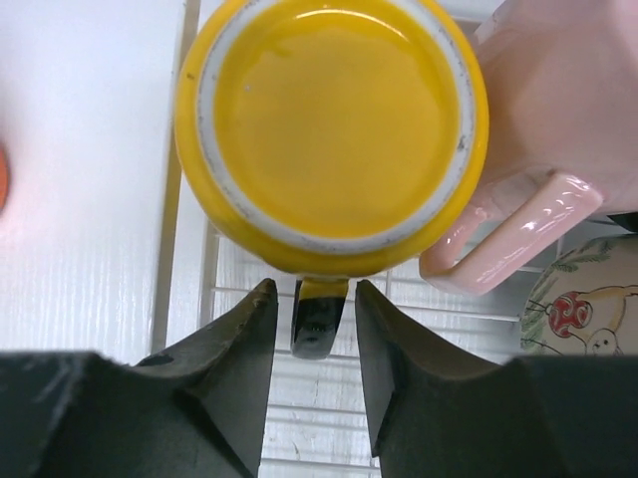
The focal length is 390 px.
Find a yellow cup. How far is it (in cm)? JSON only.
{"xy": [331, 117], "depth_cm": 9.8}
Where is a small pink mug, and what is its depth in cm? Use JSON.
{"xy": [559, 60], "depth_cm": 8.6}
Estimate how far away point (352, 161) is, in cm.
9.8
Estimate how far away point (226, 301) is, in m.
0.223
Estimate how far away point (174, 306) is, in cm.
22.2
